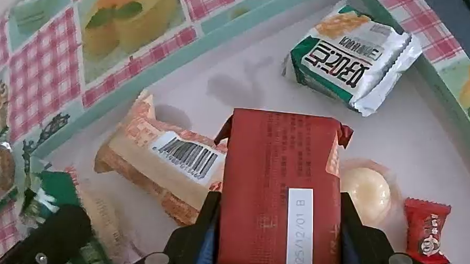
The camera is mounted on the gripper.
Who's farther from the camera here, the brown-red packet at (x=282, y=203) or the red crinkled packet at (x=425, y=218)? the red crinkled packet
Quick check: width of the barcode label at (x=194, y=158)? 0.7 inches
How far away does the barcode label at (x=194, y=158) sit from the point where this was shot? 6.9 inches
What is the distance between the barcode label at (x=194, y=158) and the red crinkled packet at (x=425, y=218), measured point to point? 5.2 inches
